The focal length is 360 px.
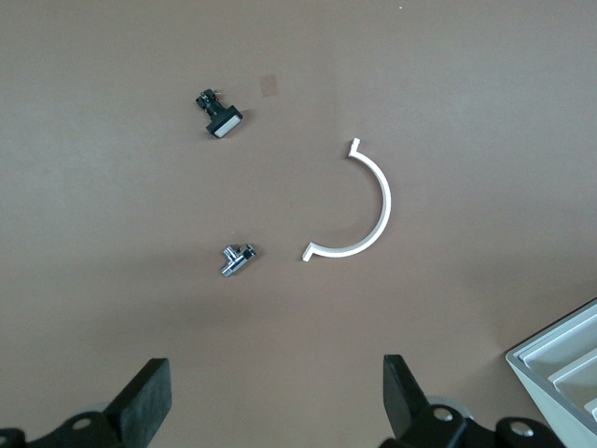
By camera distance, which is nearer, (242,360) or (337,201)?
(337,201)

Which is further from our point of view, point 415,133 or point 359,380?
point 359,380

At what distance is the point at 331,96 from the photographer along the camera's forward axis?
0.525 meters

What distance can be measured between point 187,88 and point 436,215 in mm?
416

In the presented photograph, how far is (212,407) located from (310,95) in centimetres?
52.4

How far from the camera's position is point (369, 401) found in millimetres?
597

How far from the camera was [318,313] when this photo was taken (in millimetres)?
575

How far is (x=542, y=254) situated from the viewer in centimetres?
55.6

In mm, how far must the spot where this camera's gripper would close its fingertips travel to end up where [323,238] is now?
398

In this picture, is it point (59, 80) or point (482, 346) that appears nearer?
point (59, 80)

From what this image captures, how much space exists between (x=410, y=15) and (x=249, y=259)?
1.397 feet

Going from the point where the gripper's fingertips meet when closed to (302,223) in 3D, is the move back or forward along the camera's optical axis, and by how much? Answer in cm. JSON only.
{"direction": "forward", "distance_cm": 39.0}

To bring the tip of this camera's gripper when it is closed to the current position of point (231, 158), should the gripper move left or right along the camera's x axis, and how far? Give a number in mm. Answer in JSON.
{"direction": "left", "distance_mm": 94}

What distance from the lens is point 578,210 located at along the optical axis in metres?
0.545

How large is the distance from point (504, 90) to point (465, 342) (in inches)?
15.35

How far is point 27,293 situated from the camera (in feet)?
1.887

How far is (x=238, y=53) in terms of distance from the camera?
1.698 feet

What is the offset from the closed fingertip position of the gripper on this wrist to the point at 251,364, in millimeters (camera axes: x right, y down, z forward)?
(-71, 161, 425)

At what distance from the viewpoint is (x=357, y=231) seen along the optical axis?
554mm

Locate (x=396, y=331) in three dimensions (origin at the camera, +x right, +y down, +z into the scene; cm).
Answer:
(15.3, 16.6, 57.8)

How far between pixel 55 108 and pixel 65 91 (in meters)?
0.031

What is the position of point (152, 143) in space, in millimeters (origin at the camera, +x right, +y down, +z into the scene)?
(-223, -127, 538)

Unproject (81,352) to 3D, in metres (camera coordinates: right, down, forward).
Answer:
(-0.361, 0.204, 0.588)

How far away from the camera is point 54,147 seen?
0.540 m

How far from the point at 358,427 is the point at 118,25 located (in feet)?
2.384
